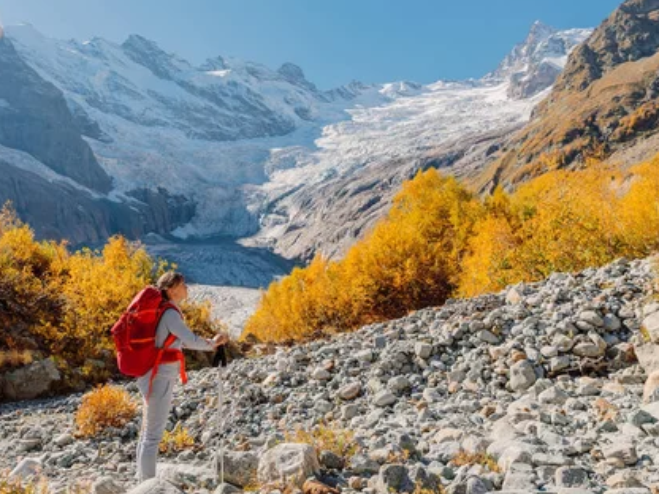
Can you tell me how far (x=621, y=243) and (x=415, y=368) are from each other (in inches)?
346

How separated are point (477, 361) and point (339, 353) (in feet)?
9.49

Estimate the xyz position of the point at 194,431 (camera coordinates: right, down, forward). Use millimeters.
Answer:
(-2114, 2880, 8111)

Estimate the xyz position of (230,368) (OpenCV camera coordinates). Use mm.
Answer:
(-2233, 2726, 11785)

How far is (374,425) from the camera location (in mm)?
7048

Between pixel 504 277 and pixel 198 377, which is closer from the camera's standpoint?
pixel 198 377

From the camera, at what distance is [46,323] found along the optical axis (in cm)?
1612

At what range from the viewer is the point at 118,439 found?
816 centimetres

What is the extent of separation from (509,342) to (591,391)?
1.78 meters

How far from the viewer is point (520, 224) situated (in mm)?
26708

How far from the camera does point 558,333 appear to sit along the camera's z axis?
8.13 metres

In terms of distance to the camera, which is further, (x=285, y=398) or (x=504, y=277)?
(x=504, y=277)

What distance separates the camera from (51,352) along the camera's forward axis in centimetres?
1580

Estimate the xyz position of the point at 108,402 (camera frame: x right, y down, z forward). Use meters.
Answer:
(-3.86, 2.73, 8.95)

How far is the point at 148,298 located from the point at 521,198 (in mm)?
30519

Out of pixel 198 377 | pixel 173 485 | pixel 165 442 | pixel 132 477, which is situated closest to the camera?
pixel 173 485

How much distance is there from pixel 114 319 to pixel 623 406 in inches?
613

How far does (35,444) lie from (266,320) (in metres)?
24.4

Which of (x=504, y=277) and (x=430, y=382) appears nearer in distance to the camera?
(x=430, y=382)

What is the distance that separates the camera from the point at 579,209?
52.9ft

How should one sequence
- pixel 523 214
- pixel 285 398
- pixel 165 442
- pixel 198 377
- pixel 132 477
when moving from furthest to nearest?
1. pixel 523 214
2. pixel 198 377
3. pixel 285 398
4. pixel 165 442
5. pixel 132 477

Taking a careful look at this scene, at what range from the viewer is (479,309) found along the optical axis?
10477 mm

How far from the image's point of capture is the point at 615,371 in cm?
746
